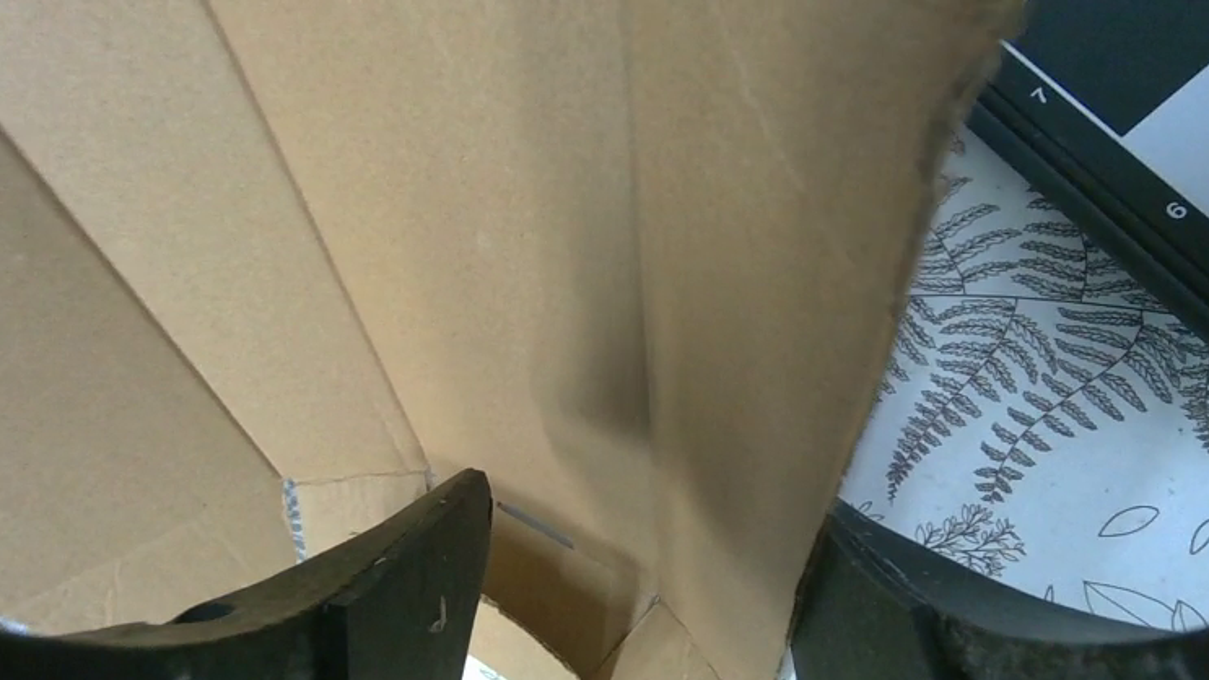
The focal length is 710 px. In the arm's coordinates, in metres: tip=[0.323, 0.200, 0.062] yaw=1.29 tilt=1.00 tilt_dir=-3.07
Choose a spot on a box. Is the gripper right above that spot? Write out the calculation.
Box: pixel (368, 244)
Where the gripper would land: (654, 480)
Offset right in the image ~ -0.054 m
Offset up in the image ~ 0.053 m
Image right, in the arm's axes = (cos(yaw), sin(yaw)) = (cos(1.29), sin(1.29)) = (0.277, 0.961)
Image up, in the arm's axes = (-sin(yaw), cos(yaw)) = (-0.961, 0.277)
Move = offset right * image right + offset up * image up = -0.054 * (0.277, 0.961) + 0.053 * (-0.961, 0.277) = (-0.066, -0.037) m
New position = tip + move = (0.323, 0.200) + (-0.066, -0.037) = (0.257, 0.163) m
Length of the move = sqrt((-0.066)**2 + (-0.037)**2) = 0.076 m
Lined up (within 0.02 m)? 0.076 >= 0.02, so no
